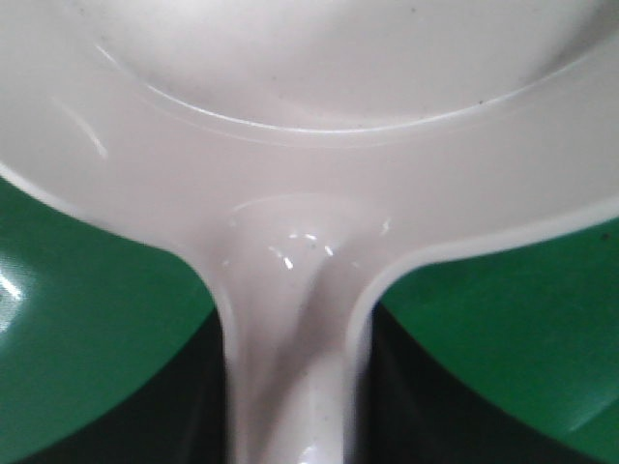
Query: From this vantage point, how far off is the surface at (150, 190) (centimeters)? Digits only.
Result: 11.4
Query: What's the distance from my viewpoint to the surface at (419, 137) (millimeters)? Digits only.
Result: 118
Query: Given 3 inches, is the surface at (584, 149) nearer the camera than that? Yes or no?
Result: no
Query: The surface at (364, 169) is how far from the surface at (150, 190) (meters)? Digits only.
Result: 0.052
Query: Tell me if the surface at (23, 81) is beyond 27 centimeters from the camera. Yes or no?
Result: no
